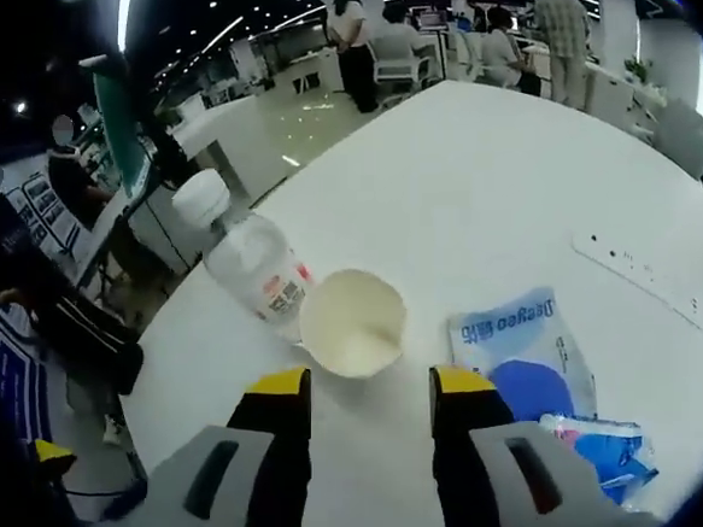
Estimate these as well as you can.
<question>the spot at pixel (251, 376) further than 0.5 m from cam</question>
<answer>no</answer>
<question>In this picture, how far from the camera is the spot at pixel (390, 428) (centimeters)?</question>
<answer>17.0</answer>
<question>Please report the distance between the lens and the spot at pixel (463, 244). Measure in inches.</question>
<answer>10.1</answer>
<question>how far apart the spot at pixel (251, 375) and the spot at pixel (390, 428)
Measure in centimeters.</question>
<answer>14.5</answer>
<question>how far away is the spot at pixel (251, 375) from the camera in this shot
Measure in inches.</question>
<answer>9.0</answer>
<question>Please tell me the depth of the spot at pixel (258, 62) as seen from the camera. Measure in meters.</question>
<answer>3.918</answer>
